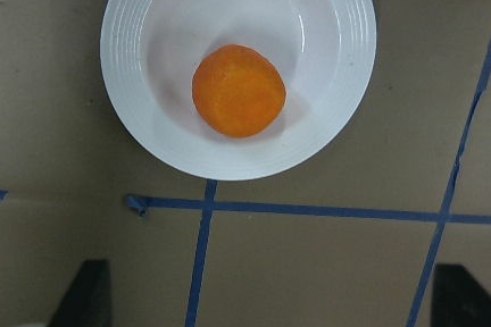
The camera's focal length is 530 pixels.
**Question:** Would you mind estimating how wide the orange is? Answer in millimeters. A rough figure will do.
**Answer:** 71

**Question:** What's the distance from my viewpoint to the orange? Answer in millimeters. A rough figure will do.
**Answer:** 384

